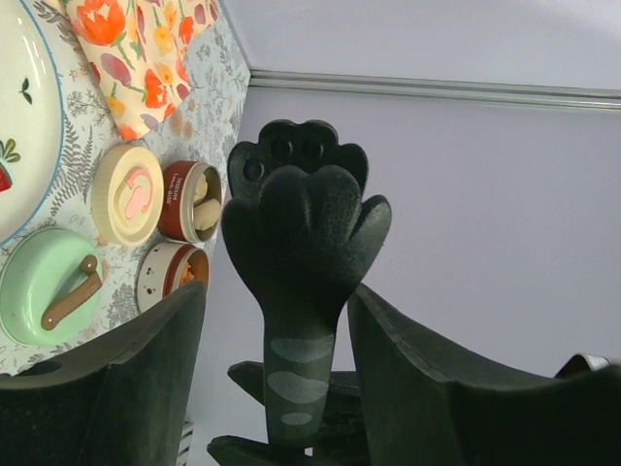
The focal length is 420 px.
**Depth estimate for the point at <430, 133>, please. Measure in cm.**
86.2

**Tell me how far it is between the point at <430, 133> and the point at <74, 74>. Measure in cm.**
67.4

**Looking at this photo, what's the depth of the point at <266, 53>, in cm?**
84.4

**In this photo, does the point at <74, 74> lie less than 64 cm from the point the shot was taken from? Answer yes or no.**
Yes

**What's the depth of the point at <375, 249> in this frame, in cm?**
11.7

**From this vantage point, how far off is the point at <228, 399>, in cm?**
78.8

